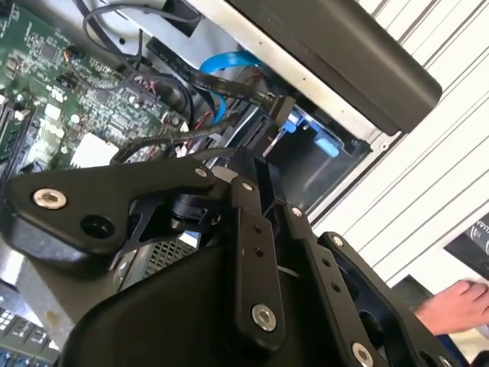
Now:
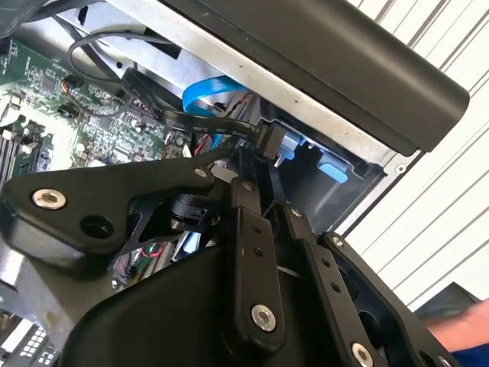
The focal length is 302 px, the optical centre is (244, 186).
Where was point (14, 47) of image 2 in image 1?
[16, 11]
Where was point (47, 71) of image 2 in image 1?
[48, 39]
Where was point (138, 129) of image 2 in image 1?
[136, 105]
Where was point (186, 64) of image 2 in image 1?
[198, 42]
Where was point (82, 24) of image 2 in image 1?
out of view
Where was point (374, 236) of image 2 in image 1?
[347, 226]
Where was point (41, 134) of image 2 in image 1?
[34, 103]
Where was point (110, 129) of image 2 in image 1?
[107, 103]
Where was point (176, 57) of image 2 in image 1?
[189, 35]
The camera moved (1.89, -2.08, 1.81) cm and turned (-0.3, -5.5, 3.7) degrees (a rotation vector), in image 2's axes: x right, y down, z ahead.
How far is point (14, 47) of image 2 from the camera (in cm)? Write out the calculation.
In image 1: (16, 11)
Lens distortion: small
Corrected for the turn = (16, 11) rotated by (0.3, 5.5, -3.7) degrees = (48, 34)
Shift in x = 48 - 14 = 34 px
Pixels from centre = 48 - 244 = -196 px
Depth = (focal length * move right - pixels from centre * move ahead) / shift = (302 * 1.89 - (-196) * 1.81) / 34 = (570.78 - (-354.76)) / 34 = 925.54 / 34 = 27.2 cm
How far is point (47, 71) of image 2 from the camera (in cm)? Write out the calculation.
In image 1: (48, 39)
Lens distortion: small
Corrected for the turn = (48, 39) rotated by (0.3, 5.5, -3.7) degrees = (78, 57)
Shift in x = 78 - 47 = 31 px
Pixels from centre = 78 - 244 = -166 px
Depth = (focal length * move right - pixels from centre * move ahead) / shift = (302 * 1.89 - (-166) * 1.81) / 31 = (570.78 - (-300.46)) / 31 = 871.24 / 31 = 28.1 cm
